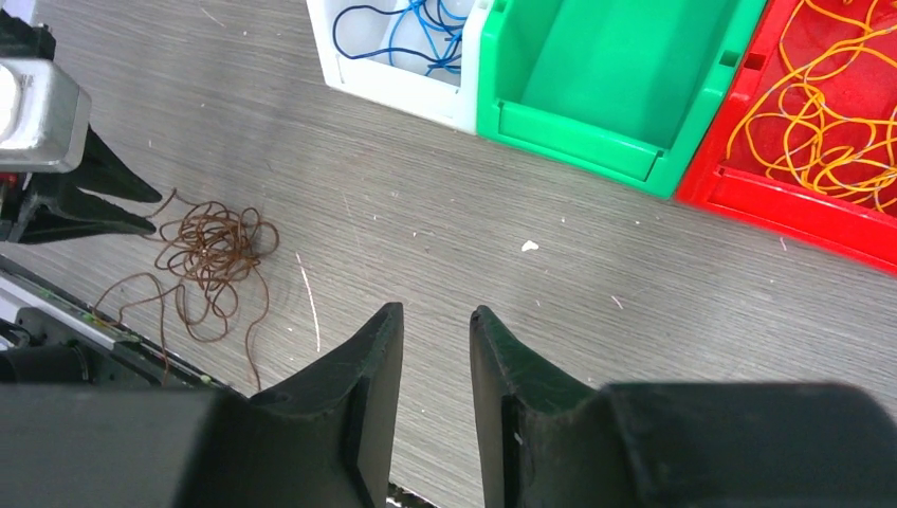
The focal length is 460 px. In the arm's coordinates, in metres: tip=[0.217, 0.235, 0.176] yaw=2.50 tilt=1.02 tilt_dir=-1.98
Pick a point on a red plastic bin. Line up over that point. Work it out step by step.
Red plastic bin: at (727, 187)
Going straight down, the gripper lands at: (523, 310)
Gap right in the image: about 0.112 m
Gap up in the image: about 0.062 m
Image right, in the arm's axes = (cos(yaw), sin(yaw)) = (cos(2.50), sin(2.50)) = (-0.801, 0.598)
Image up, in the arm's axes = (-sin(yaw), cos(yaw)) = (-0.598, -0.801)
Move = gap right * image right + gap up * image up = 0.112 * (-0.801, 0.598) + 0.062 * (-0.598, -0.801) = (-0.127, 0.017) m
Goal = tip + move = (0.217, 0.235) + (-0.127, 0.017) = (0.090, 0.252) m
Distance to move = sqrt((-0.127)^2 + 0.017^2) = 0.128 m
Lined up to begin with (within 0.02 m)? 0.128 >= 0.02, so no
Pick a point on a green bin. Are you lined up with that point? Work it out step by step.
Green bin: at (608, 71)
Going straight down, the gripper lands at: (523, 310)
Gap right in the image: about 0.058 m
Gap up in the image: about 0.152 m
Image right, in the arm's axes = (cos(yaw), sin(yaw)) = (cos(2.50), sin(2.50)) = (-0.801, 0.598)
Image up, in the arm's axes = (-sin(yaw), cos(yaw)) = (-0.598, -0.801)
Move = gap right * image right + gap up * image up = 0.058 * (-0.801, 0.598) + 0.152 * (-0.598, -0.801) = (-0.137, -0.087) m
Goal = tip + move = (0.217, 0.235) + (-0.137, -0.087) = (0.080, 0.148) m
Distance to move = sqrt((-0.137)^2 + (-0.087)^2) = 0.162 m
Lined up (within 0.02 m)? 0.162 >= 0.02, so no
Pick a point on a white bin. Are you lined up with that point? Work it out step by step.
White bin: at (437, 97)
Going straight down, the gripper lands at: (523, 310)
Gap right in the image: about -0.044 m
Gap up in the image: about 0.132 m
Image right, in the arm's axes = (cos(yaw), sin(yaw)) = (cos(2.50), sin(2.50)) = (-0.801, 0.598)
Image up, in the arm's axes = (-sin(yaw), cos(yaw)) = (-0.598, -0.801)
Move = gap right * image right + gap up * image up = -0.044 * (-0.801, 0.598) + 0.132 * (-0.598, -0.801) = (-0.044, -0.132) m
Goal = tip + move = (0.217, 0.235) + (-0.044, -0.132) = (0.173, 0.103) m
Distance to move = sqrt((-0.044)^2 + (-0.132)^2) = 0.139 m
Lined up (within 0.02 m)? 0.139 >= 0.02, so no
